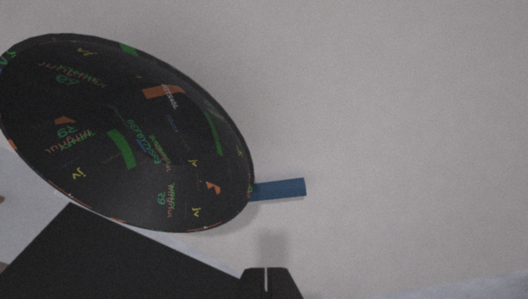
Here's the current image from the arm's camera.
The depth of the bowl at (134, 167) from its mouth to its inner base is 5 centimeters.
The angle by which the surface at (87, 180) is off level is 53°.
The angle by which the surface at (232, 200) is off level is 56°.
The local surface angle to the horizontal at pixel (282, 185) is 89°.
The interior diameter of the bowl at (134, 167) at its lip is 15 centimeters.
